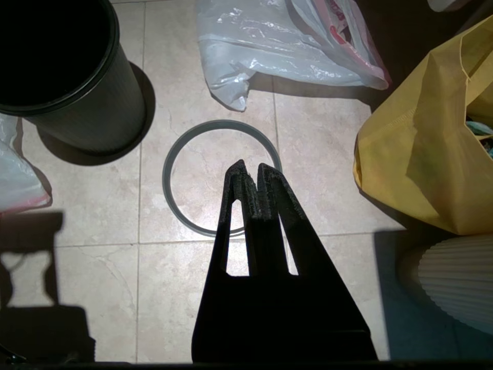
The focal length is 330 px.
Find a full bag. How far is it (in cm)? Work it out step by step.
Pixel: (270, 46)
Opposite edges: (201, 58), (370, 32)
Span in pixels = √((370 − 201)² + (58 − 32)²) = 171 px
Real span ≈ 36.4 cm
Depth = focal length × real span ÷ span in pixels = 330 × 36.4 ÷ 171 = 70.2 cm
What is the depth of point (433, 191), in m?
0.55
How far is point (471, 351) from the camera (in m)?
0.62
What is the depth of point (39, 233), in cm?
70.1
